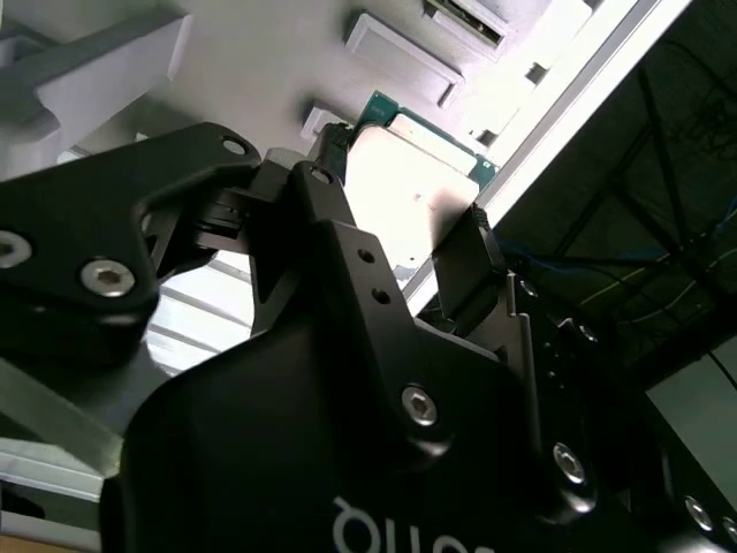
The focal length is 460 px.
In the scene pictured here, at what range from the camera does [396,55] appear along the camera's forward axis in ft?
0.691

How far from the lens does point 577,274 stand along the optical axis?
4.357 ft

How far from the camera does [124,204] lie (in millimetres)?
76

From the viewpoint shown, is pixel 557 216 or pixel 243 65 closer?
pixel 243 65

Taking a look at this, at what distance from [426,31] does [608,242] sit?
123.0 centimetres

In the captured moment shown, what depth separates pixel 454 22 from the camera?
0.192 metres

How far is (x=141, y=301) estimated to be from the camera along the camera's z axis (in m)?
0.063

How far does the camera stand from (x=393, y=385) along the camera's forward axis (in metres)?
0.068

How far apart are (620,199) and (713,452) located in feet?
2.069

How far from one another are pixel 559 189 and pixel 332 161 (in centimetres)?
118.0

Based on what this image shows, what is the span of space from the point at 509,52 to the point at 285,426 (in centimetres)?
22.3

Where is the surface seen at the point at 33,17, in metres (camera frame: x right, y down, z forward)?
(-0.155, -0.120, 0.210)

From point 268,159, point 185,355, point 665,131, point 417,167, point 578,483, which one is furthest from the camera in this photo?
point 665,131

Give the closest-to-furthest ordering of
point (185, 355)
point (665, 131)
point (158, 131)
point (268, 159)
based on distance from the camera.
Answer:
point (268, 159) → point (158, 131) → point (185, 355) → point (665, 131)

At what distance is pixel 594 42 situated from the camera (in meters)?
0.224

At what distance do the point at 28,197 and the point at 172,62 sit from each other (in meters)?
0.183

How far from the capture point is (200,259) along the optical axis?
10.5cm

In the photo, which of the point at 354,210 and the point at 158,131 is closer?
the point at 354,210

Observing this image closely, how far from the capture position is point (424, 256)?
0.163 m

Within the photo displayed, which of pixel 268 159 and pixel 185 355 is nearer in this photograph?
pixel 268 159

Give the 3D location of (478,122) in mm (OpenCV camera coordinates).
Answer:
(61, -83, 249)

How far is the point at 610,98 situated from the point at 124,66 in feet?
3.720

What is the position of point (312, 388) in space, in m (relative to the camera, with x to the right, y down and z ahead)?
(-0.008, 0.018, 0.071)
